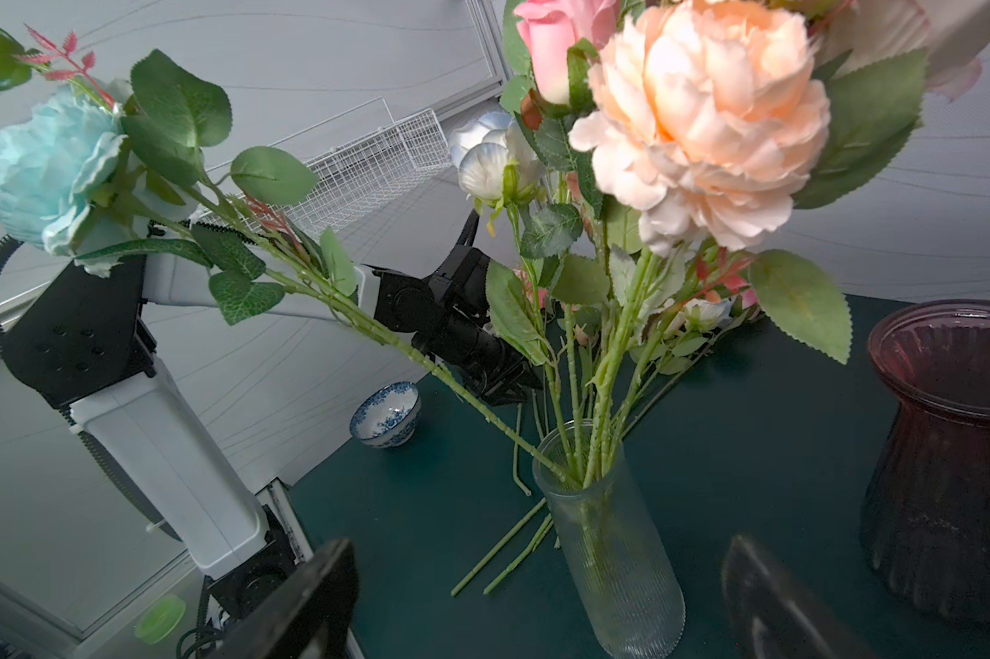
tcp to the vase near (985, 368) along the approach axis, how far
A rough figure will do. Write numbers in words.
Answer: Eighteen centimetres.
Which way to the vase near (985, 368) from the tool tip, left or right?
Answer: Right.
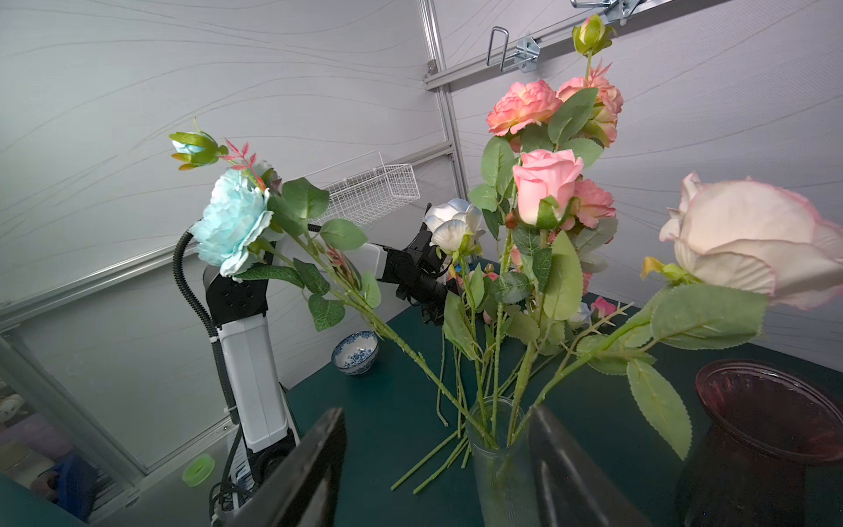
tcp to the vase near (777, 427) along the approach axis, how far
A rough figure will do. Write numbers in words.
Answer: Thirteen centimetres.
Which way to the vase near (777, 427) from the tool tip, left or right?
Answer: Right.
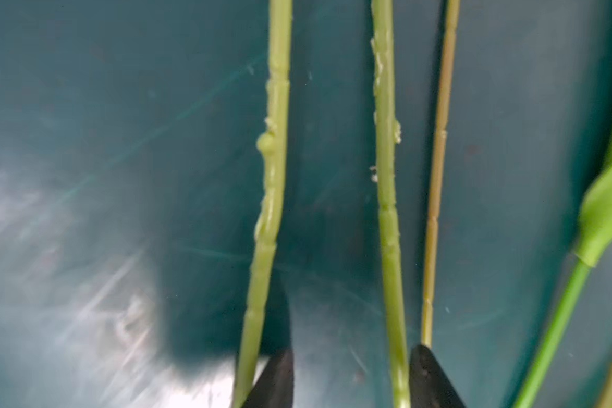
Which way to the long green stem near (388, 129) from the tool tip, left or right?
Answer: Right.
